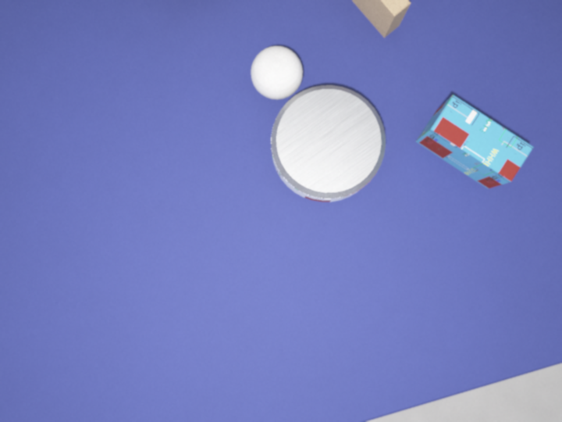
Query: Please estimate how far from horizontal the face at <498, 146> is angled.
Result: Roughly 0°.
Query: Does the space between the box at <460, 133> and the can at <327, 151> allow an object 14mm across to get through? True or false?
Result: True.
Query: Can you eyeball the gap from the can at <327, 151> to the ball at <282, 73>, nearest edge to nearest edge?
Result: Roughly 5mm.
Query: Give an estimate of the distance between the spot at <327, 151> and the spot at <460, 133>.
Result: Roughly 96mm.
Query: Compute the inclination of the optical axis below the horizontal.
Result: Roughly 86°.
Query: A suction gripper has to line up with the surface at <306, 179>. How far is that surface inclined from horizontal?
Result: Roughly 0°.
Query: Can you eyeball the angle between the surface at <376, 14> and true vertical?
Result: Roughly 0°.
